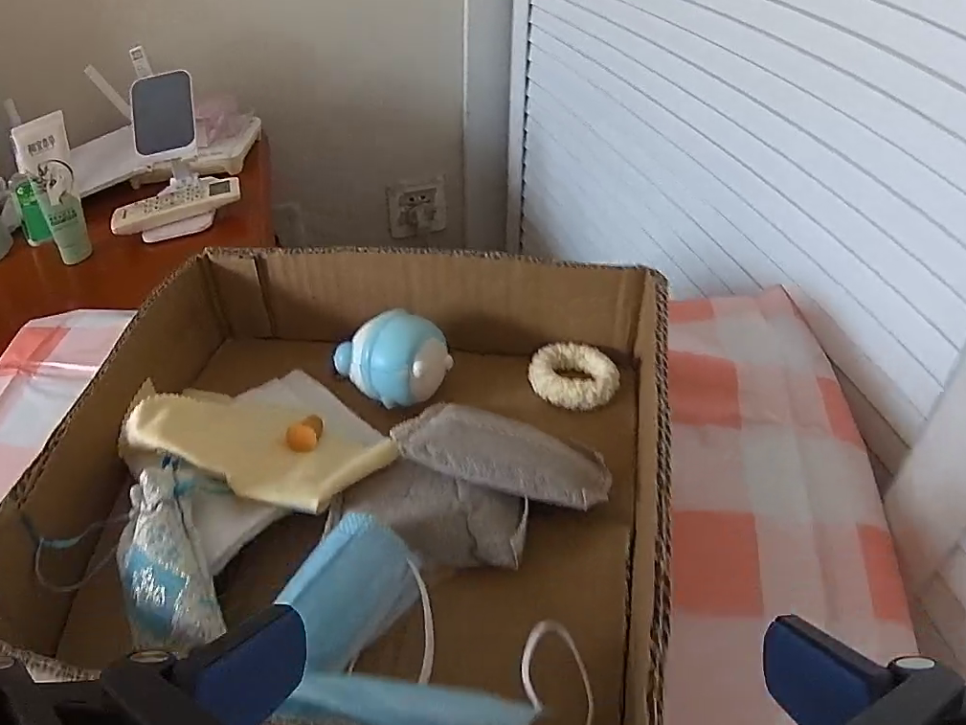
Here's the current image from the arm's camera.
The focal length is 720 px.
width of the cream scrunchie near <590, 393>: 4.4 centimeters
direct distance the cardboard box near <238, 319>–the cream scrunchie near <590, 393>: 20.1 centimeters
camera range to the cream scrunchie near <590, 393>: 34.0 centimeters
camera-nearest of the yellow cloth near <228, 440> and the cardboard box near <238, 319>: The yellow cloth
